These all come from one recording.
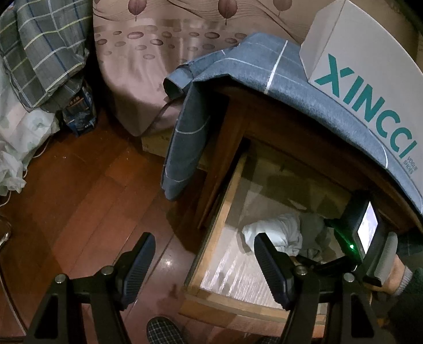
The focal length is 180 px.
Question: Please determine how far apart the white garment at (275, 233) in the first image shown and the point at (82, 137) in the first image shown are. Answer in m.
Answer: 0.845 m.

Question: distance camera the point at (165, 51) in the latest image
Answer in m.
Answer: 0.418 m.

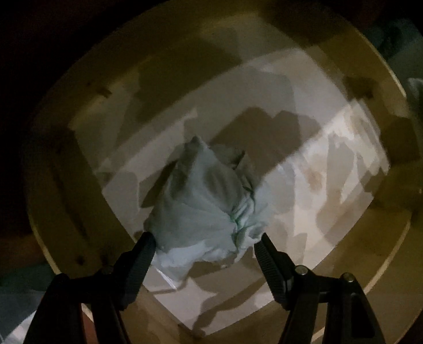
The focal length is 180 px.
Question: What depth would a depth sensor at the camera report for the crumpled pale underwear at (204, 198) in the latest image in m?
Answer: 0.098 m.

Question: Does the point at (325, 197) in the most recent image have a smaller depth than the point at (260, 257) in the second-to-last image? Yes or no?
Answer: No.

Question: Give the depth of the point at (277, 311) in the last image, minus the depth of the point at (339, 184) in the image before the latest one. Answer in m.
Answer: -0.089 m.

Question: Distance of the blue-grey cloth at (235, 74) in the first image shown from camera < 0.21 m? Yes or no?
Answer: Yes.

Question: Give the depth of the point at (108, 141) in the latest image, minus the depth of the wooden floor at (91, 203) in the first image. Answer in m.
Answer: -0.369 m.

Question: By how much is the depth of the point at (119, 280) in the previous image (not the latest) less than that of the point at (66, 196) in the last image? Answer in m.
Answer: 0.062 m.

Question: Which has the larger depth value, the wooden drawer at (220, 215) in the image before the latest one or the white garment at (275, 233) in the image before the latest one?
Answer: The white garment.

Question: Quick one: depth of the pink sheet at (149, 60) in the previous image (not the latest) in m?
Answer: 0.440 m.

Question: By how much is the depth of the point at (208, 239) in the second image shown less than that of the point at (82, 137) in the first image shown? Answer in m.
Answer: 0.555 m.

